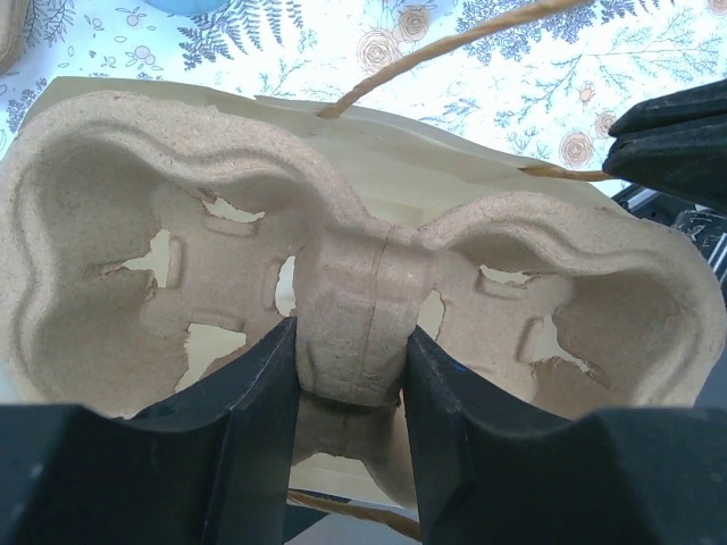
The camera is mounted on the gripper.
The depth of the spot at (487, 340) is 16.8 cm.
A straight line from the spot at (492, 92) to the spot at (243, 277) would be 35.6 cm long.
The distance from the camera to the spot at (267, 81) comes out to 37.7 cm.
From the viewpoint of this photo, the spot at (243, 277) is 15.7 cm away.
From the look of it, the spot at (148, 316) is 16.1 cm from the camera.
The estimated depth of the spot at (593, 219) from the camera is 12.0 cm.
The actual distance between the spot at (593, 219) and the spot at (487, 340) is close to 6.4 cm.
